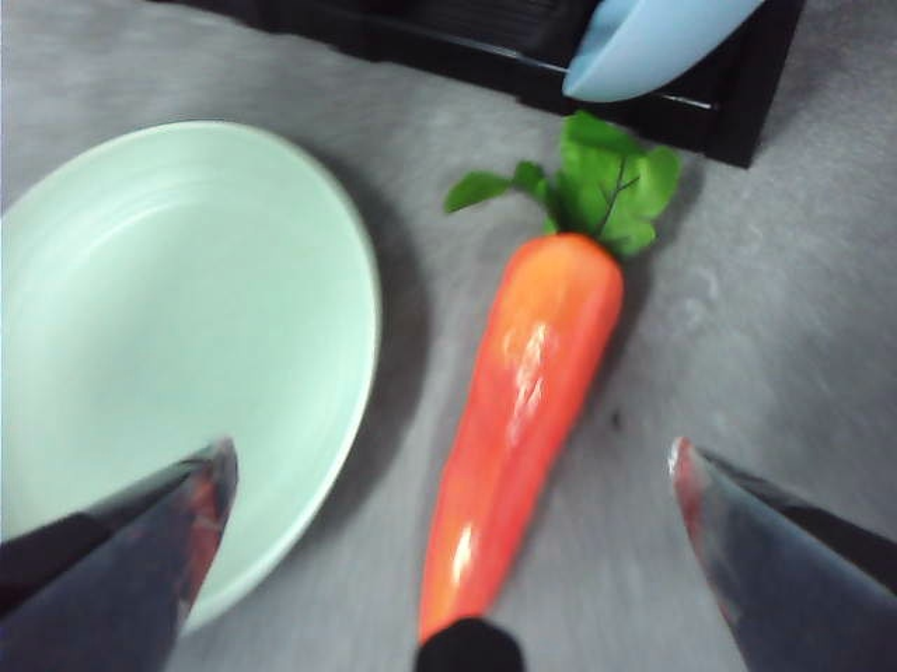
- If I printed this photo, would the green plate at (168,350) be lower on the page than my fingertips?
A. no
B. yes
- A
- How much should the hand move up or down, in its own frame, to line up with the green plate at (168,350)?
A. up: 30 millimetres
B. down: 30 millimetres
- B
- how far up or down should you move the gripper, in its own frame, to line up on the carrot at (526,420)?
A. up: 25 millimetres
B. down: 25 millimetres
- B
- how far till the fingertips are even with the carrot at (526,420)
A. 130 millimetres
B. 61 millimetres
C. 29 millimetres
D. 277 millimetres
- B
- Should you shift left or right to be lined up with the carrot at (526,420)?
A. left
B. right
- B
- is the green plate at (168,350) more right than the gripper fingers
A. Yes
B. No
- B
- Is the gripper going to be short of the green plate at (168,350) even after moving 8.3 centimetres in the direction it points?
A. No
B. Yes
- B
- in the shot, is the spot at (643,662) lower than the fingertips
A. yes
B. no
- A
